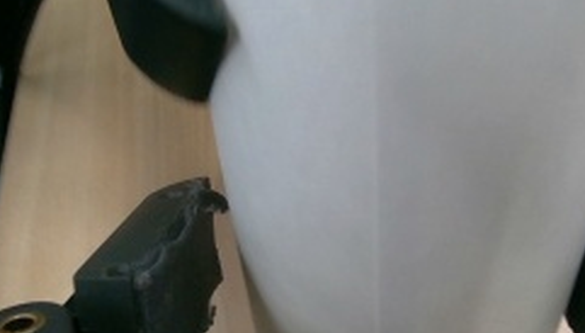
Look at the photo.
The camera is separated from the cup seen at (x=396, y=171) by 5.9 centimetres.
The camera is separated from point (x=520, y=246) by 6.4 centimetres.
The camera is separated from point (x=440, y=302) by 6.7 centimetres.
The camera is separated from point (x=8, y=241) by 27.4 centimetres.
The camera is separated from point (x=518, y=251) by 6.5 centimetres.
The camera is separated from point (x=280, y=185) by 6.6 centimetres.
